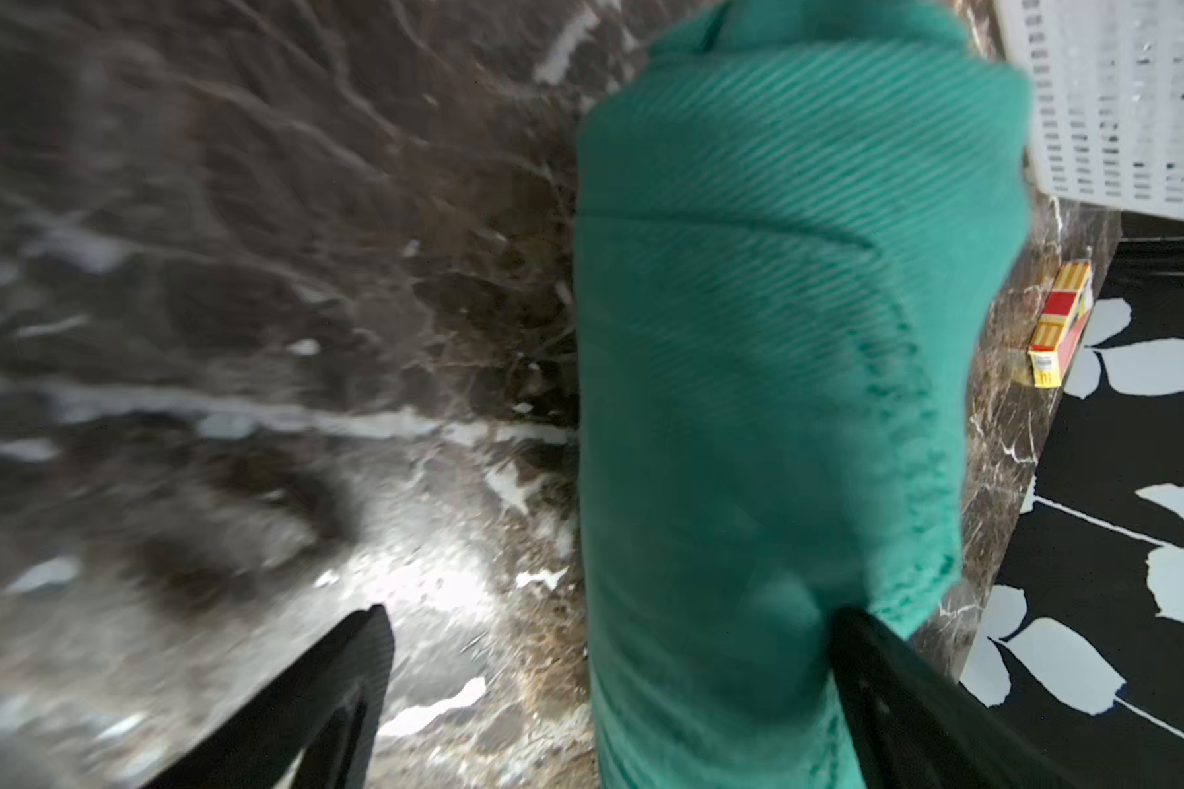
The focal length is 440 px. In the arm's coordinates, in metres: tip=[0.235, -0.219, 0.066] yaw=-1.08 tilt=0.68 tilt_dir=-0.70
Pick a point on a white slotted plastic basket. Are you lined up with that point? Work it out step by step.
White slotted plastic basket: pixel (1146, 72)
Spot straight below the gripper: (517, 524)
Error right in the image ≈ 0.288 m
Error up in the image ≈ 0.155 m
Image right, in the arm's axes = (cos(yaw), sin(yaw)) = (cos(-1.08), sin(-1.08)) = (0.471, -0.882)
Image up, in the arm's axes = (-sin(yaw), cos(yaw)) = (0.882, 0.471)
Move = error right × image right + error up × image up = 0.288 × (0.471, -0.882) + 0.155 × (0.882, 0.471) = (0.272, -0.181) m
New position = tip + move = (0.235, -0.219) + (0.272, -0.181) = (0.507, -0.400) m
Distance to move = √(0.272² + (-0.181)²) = 0.327 m
Lined up (within 0.02 m)? 0.327 ≥ 0.02, so no
